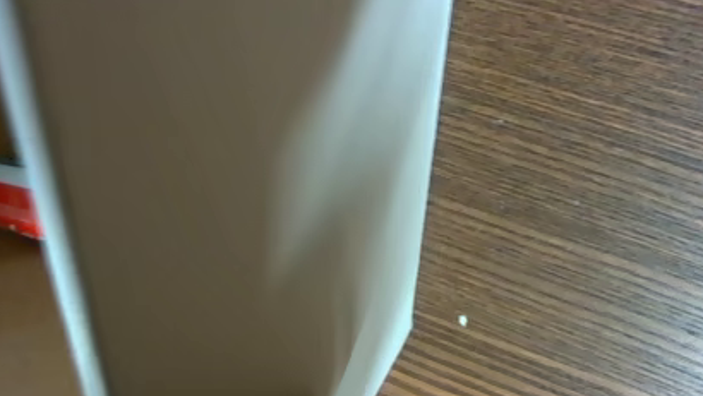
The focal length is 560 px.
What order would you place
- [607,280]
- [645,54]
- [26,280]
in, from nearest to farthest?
1. [645,54]
2. [607,280]
3. [26,280]

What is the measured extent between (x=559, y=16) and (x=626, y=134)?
1.13 inches

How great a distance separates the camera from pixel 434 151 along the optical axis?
5.40 inches

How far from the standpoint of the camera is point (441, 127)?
0.134 m

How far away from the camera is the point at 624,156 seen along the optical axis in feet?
0.393

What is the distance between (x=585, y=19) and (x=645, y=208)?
0.043m

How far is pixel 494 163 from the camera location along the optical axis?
0.434ft

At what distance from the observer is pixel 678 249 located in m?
0.123

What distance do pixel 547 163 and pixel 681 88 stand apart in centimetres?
3.0

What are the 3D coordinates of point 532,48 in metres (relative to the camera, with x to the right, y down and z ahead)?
(0.038, -0.032, 0.119)

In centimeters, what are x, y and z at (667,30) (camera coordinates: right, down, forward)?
(6.1, -3.2, 10.8)

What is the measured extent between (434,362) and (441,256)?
0.037m

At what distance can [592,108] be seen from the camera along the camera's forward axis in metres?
0.119

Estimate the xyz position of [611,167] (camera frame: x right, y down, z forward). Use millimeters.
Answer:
(57, -7, 122)

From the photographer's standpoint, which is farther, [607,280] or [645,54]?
[607,280]

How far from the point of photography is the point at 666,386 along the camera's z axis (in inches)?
5.39

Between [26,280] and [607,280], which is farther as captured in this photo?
[26,280]

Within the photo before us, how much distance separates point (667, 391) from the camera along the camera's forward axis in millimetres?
137

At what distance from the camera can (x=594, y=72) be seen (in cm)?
11.6

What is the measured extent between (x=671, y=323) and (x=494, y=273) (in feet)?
0.141

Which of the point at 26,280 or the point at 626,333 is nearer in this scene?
the point at 626,333

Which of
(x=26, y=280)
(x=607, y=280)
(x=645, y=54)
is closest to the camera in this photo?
(x=645, y=54)

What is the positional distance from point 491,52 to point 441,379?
0.318 feet
